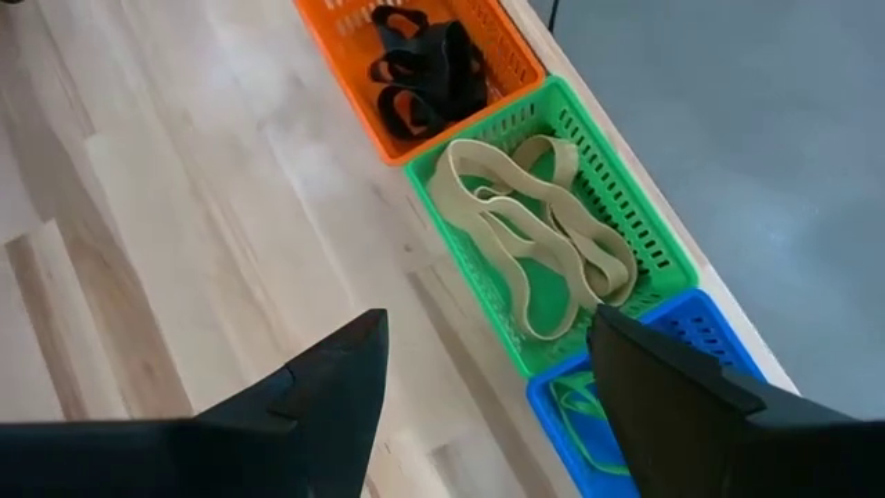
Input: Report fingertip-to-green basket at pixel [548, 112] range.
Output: ~22.6 cm
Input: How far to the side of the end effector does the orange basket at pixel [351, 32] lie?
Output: left by 8.8 cm
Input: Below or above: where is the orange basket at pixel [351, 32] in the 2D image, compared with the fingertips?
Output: above
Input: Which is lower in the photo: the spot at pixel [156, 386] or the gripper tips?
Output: the spot at pixel [156, 386]
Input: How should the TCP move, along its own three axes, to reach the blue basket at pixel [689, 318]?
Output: right by 12.9 cm / down by 7.4 cm / forward by 13.7 cm
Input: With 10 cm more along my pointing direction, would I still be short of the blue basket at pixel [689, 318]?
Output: yep
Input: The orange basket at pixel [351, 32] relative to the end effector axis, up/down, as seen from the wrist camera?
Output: up by 9.2 cm
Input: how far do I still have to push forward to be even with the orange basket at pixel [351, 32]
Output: ~28.8 cm
